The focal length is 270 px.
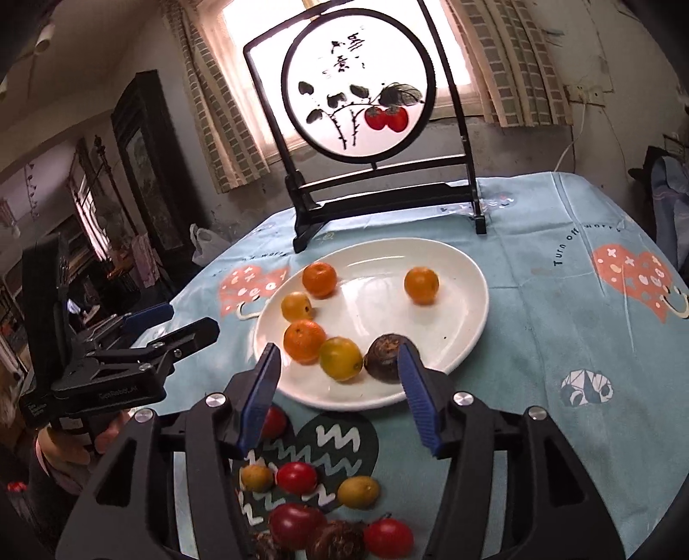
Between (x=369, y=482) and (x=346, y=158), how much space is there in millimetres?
489

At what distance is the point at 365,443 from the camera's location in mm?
178

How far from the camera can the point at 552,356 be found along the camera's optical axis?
16.2cm

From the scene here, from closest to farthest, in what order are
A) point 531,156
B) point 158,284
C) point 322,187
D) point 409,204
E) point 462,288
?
1. point 462,288
2. point 409,204
3. point 322,187
4. point 531,156
5. point 158,284

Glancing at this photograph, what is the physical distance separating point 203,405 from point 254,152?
126.1 cm

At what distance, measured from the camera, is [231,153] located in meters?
1.083

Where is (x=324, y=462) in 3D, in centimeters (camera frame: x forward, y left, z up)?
(17.4, 1.4, -14.4)

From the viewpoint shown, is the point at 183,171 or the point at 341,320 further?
the point at 183,171

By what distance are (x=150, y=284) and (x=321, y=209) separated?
1854mm

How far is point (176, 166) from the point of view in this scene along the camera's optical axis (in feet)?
4.282

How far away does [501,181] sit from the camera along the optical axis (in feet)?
1.592

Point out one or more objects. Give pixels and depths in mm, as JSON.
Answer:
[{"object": "dark brown fruit", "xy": [386, 358], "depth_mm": 206}, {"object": "white plate", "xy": [465, 302], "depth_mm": 251}, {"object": "loose fruits", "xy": [297, 476], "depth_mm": 150}, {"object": "yellow-green fruit", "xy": [340, 359], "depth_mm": 214}, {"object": "tablecloth", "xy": [538, 310], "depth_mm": 205}]

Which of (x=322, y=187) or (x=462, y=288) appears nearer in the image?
(x=462, y=288)

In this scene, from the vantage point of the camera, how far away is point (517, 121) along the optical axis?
56.7 centimetres

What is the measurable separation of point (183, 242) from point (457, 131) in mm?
1627

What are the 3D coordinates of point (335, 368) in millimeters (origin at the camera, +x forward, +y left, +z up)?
(216, 5, -74)

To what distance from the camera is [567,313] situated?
0.183 metres

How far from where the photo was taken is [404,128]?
1.212 feet
